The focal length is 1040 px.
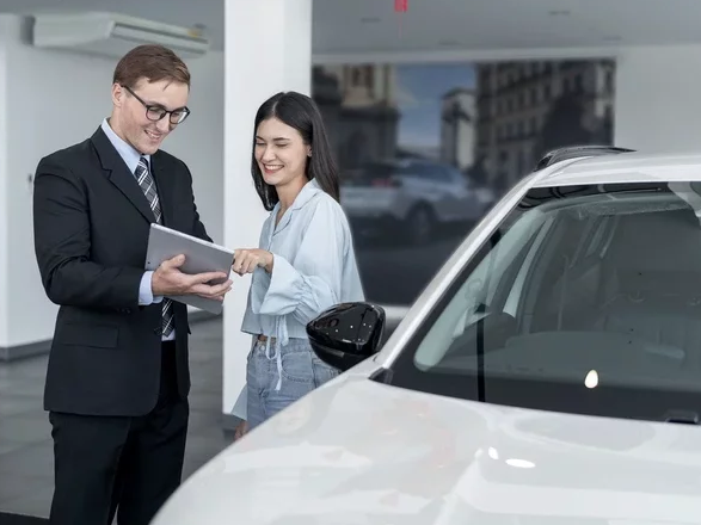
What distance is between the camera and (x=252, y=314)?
8.69ft

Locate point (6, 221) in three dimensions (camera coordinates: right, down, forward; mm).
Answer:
(-2822, -338, 8432)

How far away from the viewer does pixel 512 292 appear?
2.16 meters

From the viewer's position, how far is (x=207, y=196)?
1099cm

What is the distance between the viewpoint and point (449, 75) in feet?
35.6

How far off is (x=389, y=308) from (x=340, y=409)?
9.38 meters

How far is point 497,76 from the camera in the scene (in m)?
10.7

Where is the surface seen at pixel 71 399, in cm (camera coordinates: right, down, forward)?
(-64, 31, 234)

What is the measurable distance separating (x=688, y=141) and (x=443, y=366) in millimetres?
8718

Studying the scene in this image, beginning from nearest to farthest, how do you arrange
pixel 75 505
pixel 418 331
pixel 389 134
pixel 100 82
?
1. pixel 418 331
2. pixel 75 505
3. pixel 100 82
4. pixel 389 134

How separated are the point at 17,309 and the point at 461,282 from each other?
7123 millimetres

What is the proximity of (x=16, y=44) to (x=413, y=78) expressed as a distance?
4.29 meters

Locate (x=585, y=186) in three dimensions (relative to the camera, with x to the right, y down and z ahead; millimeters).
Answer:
(489, -158, 2169)

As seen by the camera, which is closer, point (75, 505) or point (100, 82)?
point (75, 505)

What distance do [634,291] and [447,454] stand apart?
2.35 ft

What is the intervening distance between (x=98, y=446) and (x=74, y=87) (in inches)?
281

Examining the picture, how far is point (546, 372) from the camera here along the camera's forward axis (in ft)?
6.09

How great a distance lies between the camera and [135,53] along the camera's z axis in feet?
7.81

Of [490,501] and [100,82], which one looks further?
[100,82]

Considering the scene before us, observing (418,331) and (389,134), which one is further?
(389,134)

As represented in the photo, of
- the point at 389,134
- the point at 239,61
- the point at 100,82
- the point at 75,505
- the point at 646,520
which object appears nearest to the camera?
the point at 646,520

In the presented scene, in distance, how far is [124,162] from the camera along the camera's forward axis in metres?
2.42

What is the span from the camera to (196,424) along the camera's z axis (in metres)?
6.08
